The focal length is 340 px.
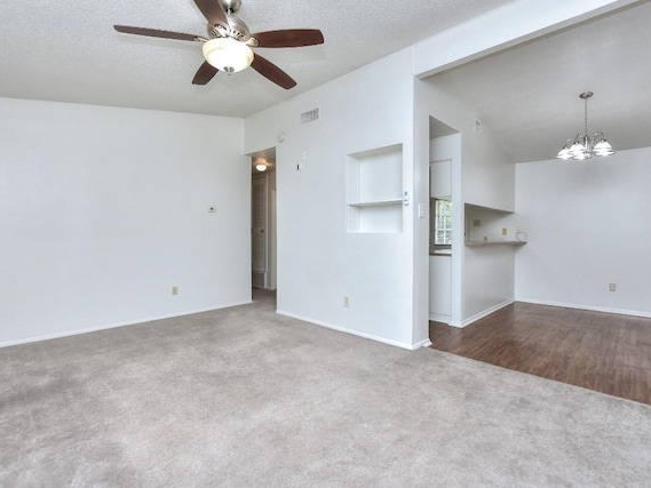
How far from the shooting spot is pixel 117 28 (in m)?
2.06

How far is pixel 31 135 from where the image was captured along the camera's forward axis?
3.75 m

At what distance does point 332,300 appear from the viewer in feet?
13.0

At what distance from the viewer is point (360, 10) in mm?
2525

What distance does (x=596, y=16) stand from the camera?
2269 mm

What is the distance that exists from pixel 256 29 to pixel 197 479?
9.88 feet

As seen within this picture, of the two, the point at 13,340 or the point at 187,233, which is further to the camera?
the point at 187,233

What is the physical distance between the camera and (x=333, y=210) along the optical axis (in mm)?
3946

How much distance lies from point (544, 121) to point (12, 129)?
20.2 ft

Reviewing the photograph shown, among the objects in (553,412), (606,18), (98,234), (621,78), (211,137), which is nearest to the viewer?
(553,412)

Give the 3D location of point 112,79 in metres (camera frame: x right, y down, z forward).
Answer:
(-2.11, -1.63, 3.44)

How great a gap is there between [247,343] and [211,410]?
1.29 m

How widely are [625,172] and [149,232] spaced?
22.0 ft

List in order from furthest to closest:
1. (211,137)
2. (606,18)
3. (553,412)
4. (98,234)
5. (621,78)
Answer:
(211,137) > (98,234) > (621,78) > (606,18) > (553,412)

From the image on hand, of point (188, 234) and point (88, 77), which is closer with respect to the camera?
point (88, 77)

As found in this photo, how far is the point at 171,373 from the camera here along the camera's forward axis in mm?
2756

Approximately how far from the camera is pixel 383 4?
8.07ft

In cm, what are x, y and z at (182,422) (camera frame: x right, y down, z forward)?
(-84, 106, 204)

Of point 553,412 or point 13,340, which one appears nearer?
point 553,412

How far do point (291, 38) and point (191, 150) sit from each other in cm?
308

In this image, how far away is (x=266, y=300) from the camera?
18.5 ft

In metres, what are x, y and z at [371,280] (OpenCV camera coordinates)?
(0.49, 0.39, 3.55)

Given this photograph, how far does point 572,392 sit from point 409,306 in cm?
137
